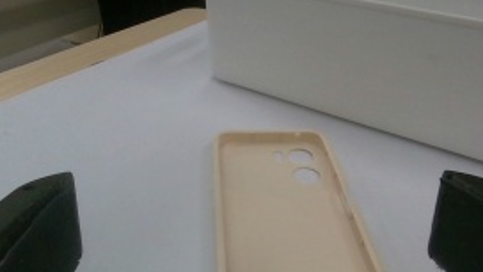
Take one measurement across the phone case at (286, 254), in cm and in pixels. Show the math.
Actual span ≈ 8.1 cm
Edge pixels: (218, 257), (374, 252)
Span in the image = sqrt((374 - 218)^2 + (257 - 252)^2) = 156 px
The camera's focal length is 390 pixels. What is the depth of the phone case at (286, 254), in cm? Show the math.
Depth = focal length * actual span / span in the image = 390 * 8.1 / 156 = 20.2 cm
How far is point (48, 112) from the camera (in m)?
0.309
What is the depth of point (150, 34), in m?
0.505
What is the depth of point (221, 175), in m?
0.255
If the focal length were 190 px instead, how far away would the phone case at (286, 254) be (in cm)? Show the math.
Depth = focal length * actual span / span in the image = 190 * 8.1 / 156 = 9.9 cm
